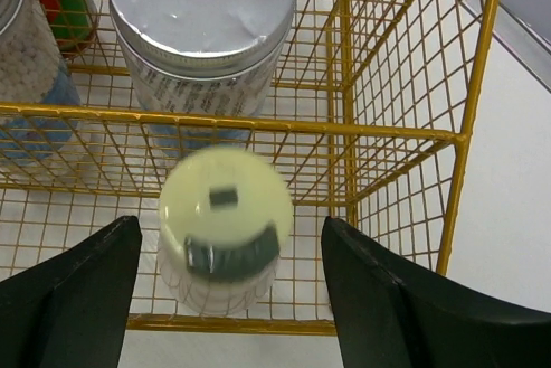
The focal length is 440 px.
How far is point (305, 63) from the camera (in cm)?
32.7
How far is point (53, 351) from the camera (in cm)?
8.2
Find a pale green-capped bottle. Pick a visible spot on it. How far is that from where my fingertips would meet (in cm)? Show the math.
Where the fingertips would meet: at (228, 225), depth ≈ 14.9 cm
Pale green-capped bottle: at (225, 224), depth ≈ 14.8 cm
Ahead = object depth - fingertip depth = 14.8 - 14.9 = -0.1 cm
Right of the fingertips ≈ -0.1 cm
Down from the fingertips ≈ 0.0 cm
Total distance = √(ahead² + right² + down²) = √((-0.1)² + (-0.1)² + 0.0²) = 0.1 cm
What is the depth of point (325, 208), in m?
0.304
